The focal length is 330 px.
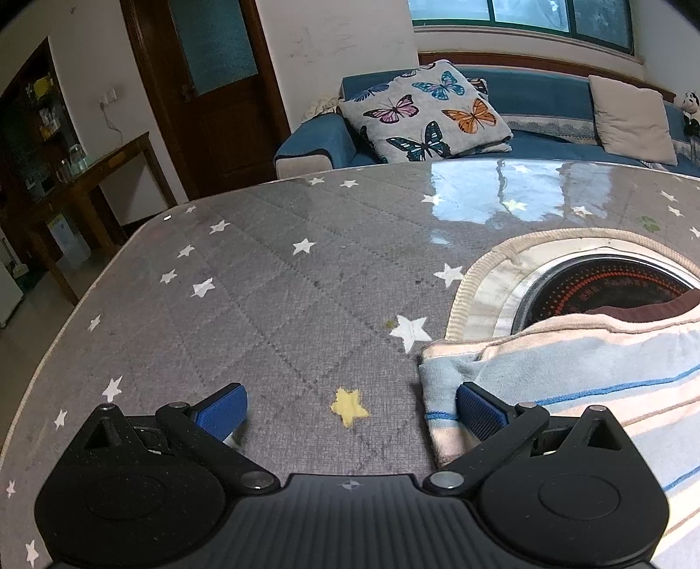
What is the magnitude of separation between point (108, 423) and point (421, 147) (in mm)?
1295

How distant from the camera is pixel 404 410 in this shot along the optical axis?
0.524 feet

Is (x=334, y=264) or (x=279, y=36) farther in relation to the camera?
(x=279, y=36)

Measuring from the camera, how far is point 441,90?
1.130 meters

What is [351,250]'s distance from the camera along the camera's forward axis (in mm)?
269

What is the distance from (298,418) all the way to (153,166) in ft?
7.677

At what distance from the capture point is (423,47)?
1.560 meters

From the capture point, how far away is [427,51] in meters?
1.458

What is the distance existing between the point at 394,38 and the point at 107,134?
201.3 centimetres

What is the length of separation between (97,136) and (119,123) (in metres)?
0.257

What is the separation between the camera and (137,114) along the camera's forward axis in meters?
1.525

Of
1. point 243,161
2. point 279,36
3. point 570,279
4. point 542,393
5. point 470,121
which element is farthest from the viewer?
point 243,161

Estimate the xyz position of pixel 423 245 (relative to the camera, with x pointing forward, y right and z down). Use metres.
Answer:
(0.257, 0.058, -0.051)

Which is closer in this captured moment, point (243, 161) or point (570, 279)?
point (570, 279)

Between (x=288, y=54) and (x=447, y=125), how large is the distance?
996 millimetres

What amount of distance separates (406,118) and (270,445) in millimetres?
1314

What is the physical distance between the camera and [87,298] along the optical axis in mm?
324

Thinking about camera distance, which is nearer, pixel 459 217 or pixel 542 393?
pixel 542 393

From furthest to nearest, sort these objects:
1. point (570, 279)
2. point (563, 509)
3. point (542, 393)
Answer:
point (570, 279) → point (542, 393) → point (563, 509)

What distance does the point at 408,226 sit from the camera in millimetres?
281

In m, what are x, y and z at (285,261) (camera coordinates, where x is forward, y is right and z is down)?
(0.275, -0.057, -0.039)

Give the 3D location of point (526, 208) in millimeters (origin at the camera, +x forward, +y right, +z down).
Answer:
(274, 171, -97)

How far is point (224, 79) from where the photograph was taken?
5.417 ft
